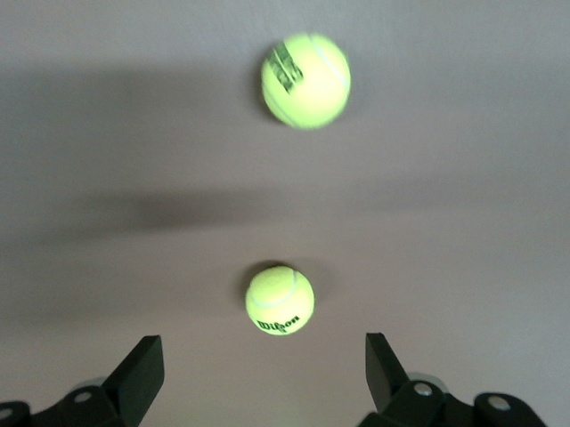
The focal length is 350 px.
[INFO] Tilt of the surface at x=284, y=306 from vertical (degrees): 61
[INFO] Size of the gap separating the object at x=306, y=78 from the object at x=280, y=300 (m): 0.14
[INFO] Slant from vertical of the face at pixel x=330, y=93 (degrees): 74
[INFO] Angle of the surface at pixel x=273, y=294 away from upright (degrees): 40
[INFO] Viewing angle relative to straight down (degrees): 27
